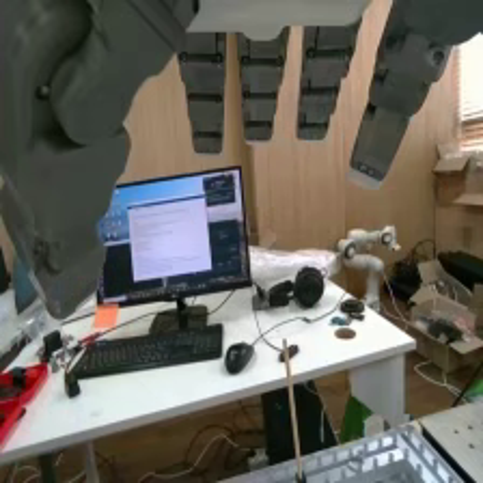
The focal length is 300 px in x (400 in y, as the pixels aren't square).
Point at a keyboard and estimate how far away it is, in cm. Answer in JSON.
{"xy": [102, 359], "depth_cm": 88.6}
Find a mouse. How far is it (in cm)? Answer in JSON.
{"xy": [238, 359], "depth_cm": 78.1}
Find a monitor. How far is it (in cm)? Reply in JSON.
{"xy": [177, 238], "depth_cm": 103.9}
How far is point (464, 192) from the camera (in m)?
2.77
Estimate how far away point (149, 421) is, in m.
0.68
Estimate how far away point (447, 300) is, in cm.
207.3
